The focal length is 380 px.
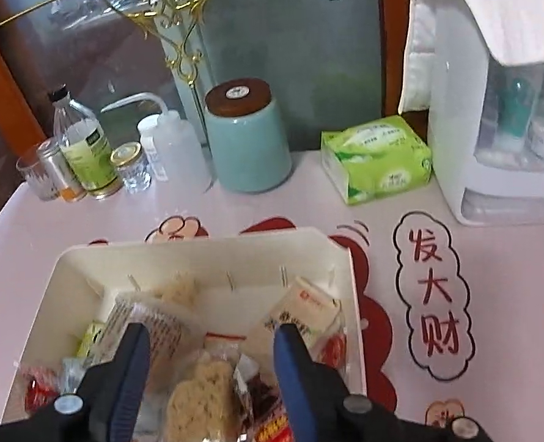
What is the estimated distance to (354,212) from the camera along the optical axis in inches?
18.98

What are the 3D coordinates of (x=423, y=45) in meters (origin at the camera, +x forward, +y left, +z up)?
(0.401, -0.196, 0.215)

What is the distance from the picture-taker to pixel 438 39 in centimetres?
37.6

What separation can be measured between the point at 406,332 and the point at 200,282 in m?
0.235

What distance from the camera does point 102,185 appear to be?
0.555 metres

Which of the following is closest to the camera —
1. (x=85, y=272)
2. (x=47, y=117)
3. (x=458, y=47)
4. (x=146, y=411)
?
(x=146, y=411)

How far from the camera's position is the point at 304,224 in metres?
0.479

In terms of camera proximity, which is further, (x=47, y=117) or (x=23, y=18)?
(x=47, y=117)

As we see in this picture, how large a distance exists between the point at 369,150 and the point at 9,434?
0.465 meters

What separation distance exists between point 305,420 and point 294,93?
1.754 feet

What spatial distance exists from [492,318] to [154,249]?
0.377m

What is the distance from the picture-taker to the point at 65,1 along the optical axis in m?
0.420

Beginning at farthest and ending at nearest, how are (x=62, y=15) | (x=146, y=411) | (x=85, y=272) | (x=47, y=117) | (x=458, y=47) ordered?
(x=47, y=117) > (x=62, y=15) > (x=85, y=272) > (x=458, y=47) > (x=146, y=411)

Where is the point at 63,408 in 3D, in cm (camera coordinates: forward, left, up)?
(6.8, 4.6, -4.3)

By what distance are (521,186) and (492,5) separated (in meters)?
0.201

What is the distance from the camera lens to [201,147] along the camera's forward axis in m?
0.513

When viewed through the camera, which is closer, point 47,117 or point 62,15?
point 62,15

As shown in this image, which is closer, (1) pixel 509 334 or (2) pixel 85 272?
(1) pixel 509 334

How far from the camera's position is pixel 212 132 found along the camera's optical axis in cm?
47.9

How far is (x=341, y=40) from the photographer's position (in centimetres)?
48.7

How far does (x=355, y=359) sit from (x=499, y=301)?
21.7 centimetres

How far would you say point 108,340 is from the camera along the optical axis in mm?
316

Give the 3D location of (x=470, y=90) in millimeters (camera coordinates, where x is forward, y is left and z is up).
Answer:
(320, -202, 128)
